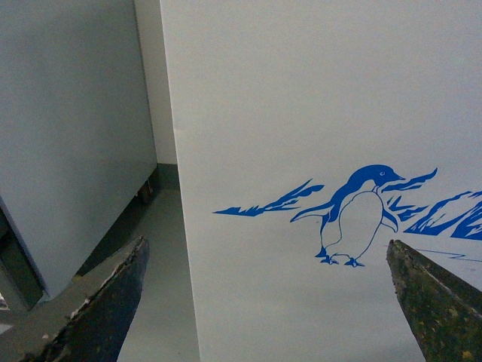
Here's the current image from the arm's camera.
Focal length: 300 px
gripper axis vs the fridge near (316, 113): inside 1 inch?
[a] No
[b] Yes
a

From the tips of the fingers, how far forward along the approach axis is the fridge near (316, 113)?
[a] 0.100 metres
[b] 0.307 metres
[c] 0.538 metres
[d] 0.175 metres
d

